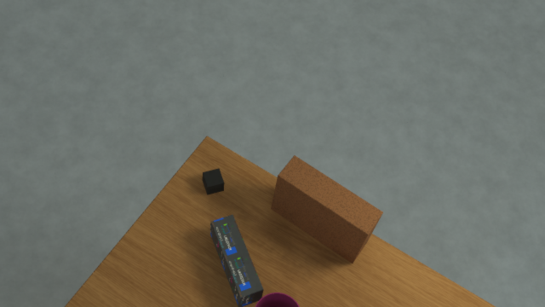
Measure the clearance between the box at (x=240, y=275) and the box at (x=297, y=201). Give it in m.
0.08 m.
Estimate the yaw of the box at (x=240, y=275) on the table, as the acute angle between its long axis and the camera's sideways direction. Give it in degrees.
68°.
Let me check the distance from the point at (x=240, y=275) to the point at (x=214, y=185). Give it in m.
0.18 m.
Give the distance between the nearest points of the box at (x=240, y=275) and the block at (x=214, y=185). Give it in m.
0.07 m.
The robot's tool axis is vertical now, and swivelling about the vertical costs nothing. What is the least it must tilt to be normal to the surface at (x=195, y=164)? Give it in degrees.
0°.
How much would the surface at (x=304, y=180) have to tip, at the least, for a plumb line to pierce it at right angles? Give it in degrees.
0°.
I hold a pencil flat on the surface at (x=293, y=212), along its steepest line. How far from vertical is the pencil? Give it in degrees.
0°.
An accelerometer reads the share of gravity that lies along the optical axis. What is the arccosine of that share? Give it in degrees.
32°.
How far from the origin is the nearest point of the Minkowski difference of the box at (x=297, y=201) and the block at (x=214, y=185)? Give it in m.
0.09 m.
